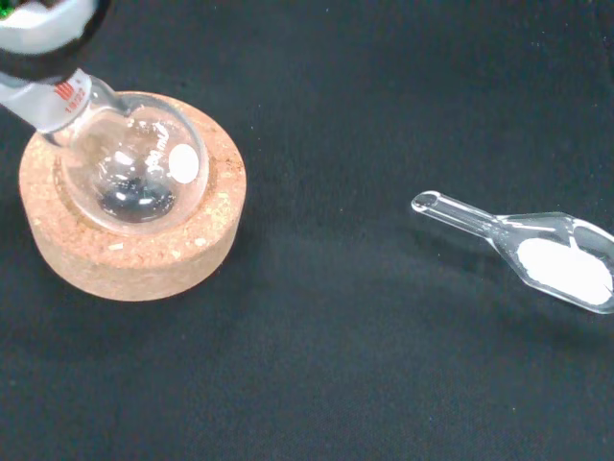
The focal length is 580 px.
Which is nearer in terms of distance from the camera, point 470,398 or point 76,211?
point 76,211

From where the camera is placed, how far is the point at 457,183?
11.37 inches

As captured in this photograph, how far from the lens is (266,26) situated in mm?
314

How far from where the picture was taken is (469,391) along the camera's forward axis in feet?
0.76

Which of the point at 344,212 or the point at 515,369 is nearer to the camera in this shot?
the point at 515,369

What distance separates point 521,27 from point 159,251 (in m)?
0.29

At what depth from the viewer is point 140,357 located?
0.21 meters

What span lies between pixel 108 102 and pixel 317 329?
113mm

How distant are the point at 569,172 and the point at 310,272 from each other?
16.1 cm

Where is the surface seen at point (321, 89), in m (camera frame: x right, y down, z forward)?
(0.006, -0.073, 0.300)

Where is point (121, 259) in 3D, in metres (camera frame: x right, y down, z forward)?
(-0.062, 0.009, 0.193)

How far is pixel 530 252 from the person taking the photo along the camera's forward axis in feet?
0.86

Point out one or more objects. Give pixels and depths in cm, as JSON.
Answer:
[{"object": "round-bottom flask", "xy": [129, 171], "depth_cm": 19.6}]

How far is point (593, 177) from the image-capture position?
0.32 m

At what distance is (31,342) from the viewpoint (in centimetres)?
20.2

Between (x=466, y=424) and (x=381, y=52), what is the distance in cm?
20.2

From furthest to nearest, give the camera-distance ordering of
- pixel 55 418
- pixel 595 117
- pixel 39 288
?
1. pixel 595 117
2. pixel 39 288
3. pixel 55 418

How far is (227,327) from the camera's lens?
8.74 inches
